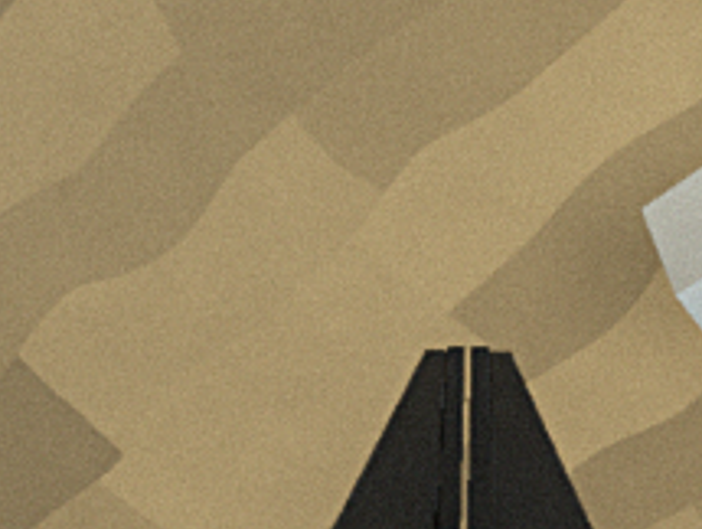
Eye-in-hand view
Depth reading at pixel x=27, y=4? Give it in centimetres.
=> About 15.6 cm
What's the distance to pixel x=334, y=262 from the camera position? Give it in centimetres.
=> About 16.9 cm
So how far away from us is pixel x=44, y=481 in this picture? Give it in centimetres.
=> About 19.3 cm
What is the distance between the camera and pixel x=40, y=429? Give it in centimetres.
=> About 18.8 cm
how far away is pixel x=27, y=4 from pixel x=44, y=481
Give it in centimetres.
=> About 8.3 cm
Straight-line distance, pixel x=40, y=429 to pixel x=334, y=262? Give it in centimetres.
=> About 5.9 cm
